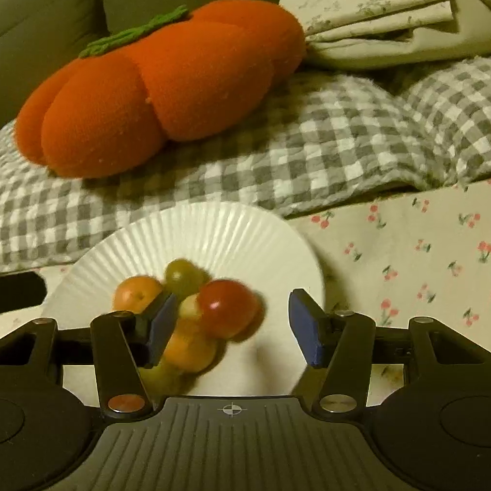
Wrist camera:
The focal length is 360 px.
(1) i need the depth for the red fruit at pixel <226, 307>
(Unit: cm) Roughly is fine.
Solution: about 21 cm
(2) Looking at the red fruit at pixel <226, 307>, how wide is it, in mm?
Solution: about 37 mm
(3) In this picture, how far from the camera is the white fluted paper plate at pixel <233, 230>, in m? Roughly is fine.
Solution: about 0.28 m
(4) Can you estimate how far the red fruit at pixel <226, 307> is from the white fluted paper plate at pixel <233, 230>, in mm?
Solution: about 79 mm
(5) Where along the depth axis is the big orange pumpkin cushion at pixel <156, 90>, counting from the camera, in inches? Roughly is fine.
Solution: about 12 in
